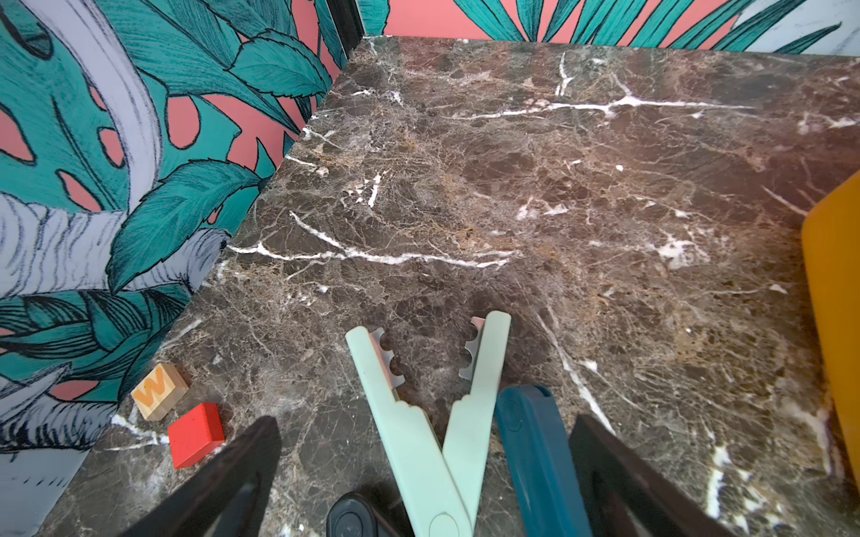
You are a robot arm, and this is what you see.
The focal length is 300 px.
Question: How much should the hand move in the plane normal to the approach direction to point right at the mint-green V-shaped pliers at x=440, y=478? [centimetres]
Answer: right by 1.0 centimetres, down by 9.6 centimetres

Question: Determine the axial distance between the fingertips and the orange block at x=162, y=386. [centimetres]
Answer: roughly 11.1 centimetres

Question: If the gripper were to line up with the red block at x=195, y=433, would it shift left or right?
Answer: left

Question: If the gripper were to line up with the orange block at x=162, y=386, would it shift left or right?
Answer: left

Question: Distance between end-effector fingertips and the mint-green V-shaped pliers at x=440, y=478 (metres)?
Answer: roughly 0.105 metres

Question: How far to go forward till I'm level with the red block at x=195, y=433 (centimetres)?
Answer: roughly 8.1 centimetres

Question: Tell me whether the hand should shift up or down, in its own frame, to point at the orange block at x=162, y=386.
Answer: down

